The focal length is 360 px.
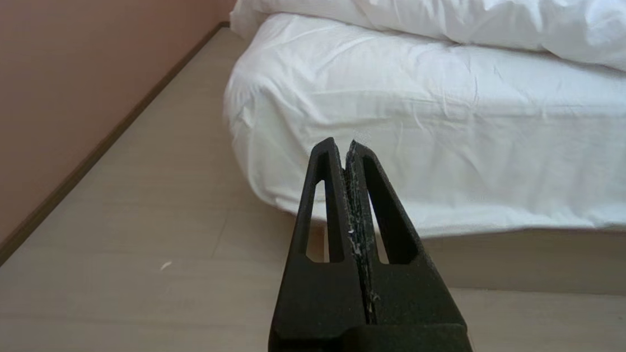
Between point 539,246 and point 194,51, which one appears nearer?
point 539,246

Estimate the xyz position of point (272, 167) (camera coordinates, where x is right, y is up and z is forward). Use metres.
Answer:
(-0.073, 0.016, 0.661)

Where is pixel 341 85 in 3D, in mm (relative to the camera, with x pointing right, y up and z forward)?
(46, 146, 580)

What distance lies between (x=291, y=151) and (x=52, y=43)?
0.983 m

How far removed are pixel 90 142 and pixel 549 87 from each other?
1.396 meters

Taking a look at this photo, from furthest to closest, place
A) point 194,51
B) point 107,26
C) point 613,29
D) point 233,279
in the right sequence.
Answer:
point 194,51 → point 107,26 → point 233,279 → point 613,29

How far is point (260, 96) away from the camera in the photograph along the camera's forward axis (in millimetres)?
592

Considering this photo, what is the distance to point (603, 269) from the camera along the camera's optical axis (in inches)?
31.94

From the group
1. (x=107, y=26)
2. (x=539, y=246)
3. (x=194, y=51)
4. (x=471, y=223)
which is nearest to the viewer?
(x=471, y=223)

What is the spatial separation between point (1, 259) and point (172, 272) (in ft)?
1.529

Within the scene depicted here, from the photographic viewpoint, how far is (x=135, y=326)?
83.6cm

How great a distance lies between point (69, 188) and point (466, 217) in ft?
4.002

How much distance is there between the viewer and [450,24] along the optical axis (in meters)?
0.610

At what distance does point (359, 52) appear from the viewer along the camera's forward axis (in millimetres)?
615

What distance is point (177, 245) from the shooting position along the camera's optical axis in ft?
3.341

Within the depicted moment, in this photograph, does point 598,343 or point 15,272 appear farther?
point 15,272

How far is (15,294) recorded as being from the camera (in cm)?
91.0

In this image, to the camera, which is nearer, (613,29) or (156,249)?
(613,29)

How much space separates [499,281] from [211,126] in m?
1.193

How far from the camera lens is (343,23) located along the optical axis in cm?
73.5

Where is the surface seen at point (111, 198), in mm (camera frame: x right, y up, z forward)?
(-651, -72, 1174)

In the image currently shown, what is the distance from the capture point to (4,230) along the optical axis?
3.256ft

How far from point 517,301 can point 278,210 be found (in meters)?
0.680
